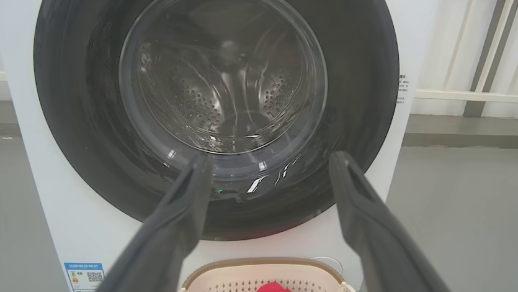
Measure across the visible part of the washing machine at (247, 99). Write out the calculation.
Real size ≈ 62.0 cm
Edges: (13, 99), (412, 99)
Apparent size = 412 − 13 = 399 px
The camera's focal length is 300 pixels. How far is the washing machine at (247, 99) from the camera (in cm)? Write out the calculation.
Depth = focal length × real size ÷ apparent size = 300 × 62.0 ÷ 399 = 46.6 cm
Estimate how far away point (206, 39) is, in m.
0.465
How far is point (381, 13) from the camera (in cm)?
39.0
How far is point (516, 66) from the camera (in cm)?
153.4
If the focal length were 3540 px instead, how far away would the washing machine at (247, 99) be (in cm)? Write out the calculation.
Depth = focal length × real size ÷ apparent size = 3540 × 62.0 ÷ 399 = 550.1 cm
